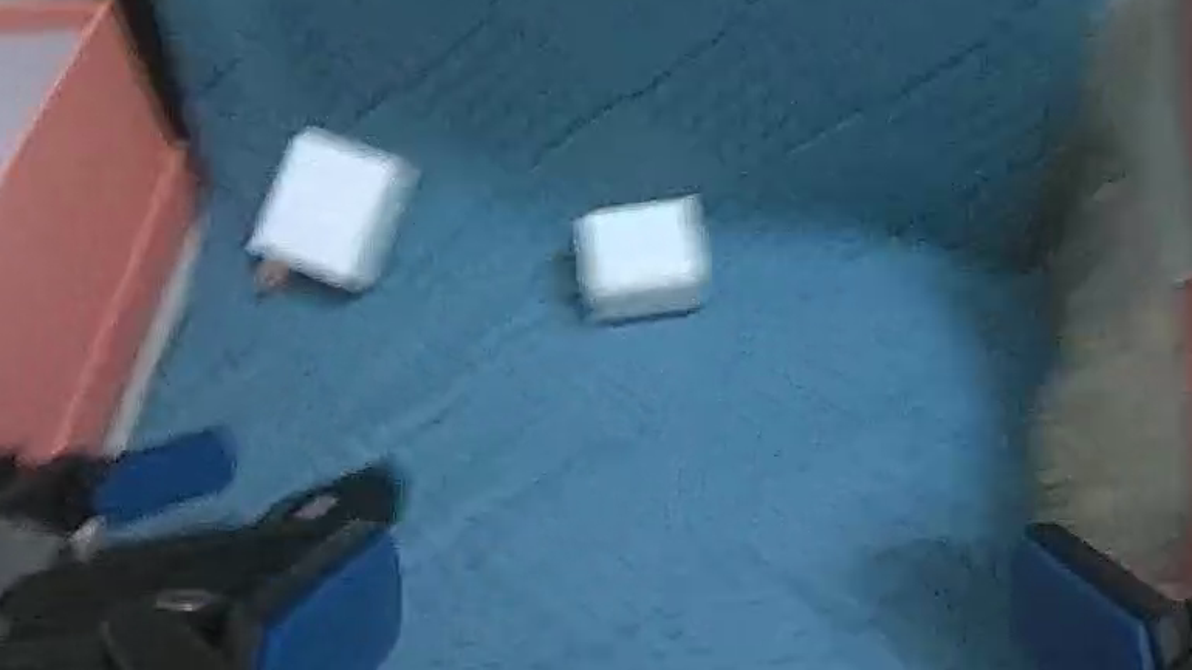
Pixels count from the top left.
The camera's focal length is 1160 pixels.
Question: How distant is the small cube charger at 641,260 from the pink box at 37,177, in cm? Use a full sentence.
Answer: The Euclidean distance from the pink box at 37,177 to the small cube charger at 641,260 measures 22.6 centimetres.

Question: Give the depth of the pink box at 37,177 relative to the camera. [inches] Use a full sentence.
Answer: The estimated depth of the pink box at 37,177 from the camera is 14.1 inches.

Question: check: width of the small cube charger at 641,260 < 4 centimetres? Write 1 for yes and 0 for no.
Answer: 0

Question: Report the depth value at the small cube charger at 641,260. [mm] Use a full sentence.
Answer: Seen from the camera, the small cube charger at 641,260 lies at a depth of 436 millimetres.

